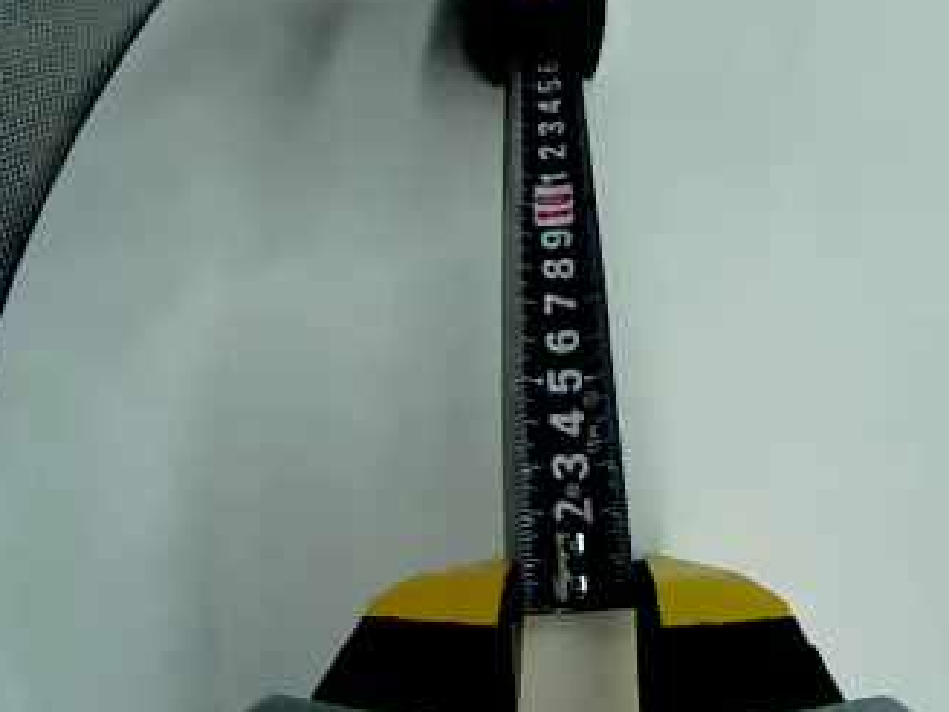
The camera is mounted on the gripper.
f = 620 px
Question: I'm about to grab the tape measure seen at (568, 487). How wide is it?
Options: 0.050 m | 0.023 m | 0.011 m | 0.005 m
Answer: 0.023 m

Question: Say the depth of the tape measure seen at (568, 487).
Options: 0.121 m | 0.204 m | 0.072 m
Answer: 0.121 m

